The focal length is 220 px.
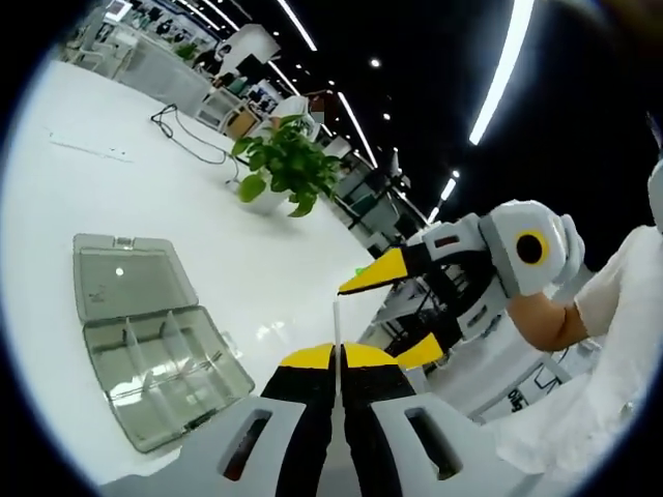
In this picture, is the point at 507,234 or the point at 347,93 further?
the point at 347,93

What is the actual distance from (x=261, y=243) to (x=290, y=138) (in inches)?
12.89

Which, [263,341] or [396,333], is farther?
[396,333]

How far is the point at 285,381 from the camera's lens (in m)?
0.069

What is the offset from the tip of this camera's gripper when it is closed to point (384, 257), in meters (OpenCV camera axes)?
(0.028, -0.052, 0.025)

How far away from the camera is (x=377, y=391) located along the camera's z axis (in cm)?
6.2

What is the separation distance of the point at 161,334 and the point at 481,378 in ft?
7.923

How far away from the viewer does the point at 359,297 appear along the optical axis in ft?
2.717

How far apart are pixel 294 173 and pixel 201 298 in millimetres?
431

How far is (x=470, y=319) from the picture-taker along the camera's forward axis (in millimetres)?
134

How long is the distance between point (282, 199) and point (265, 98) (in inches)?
209.70

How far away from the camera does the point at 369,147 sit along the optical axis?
528.3 cm

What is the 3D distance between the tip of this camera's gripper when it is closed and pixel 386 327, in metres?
2.961

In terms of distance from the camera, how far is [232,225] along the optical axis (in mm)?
493

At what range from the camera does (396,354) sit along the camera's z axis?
124 millimetres

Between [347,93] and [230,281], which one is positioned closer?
[230,281]

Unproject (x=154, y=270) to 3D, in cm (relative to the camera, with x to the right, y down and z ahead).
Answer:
(-23.5, 3.0, 20.9)

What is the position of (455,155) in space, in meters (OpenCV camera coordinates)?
(2.234, -1.721, 3.401)

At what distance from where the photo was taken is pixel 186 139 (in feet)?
1.902

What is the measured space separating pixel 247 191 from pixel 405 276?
555mm

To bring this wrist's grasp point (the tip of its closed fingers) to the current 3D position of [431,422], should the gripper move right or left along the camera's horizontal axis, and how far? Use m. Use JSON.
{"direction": "right", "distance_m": 0.024}

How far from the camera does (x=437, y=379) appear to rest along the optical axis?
2041 millimetres

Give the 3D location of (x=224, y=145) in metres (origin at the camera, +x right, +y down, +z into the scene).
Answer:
(-0.539, -0.492, 0.869)

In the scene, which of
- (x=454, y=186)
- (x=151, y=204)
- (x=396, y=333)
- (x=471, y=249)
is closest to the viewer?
(x=471, y=249)

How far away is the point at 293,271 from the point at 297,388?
0.520m

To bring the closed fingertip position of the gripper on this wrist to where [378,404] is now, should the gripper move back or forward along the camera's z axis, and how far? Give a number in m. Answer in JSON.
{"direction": "back", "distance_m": 0.061}

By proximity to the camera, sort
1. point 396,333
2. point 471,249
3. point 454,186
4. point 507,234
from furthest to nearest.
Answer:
point 454,186 > point 396,333 > point 471,249 > point 507,234
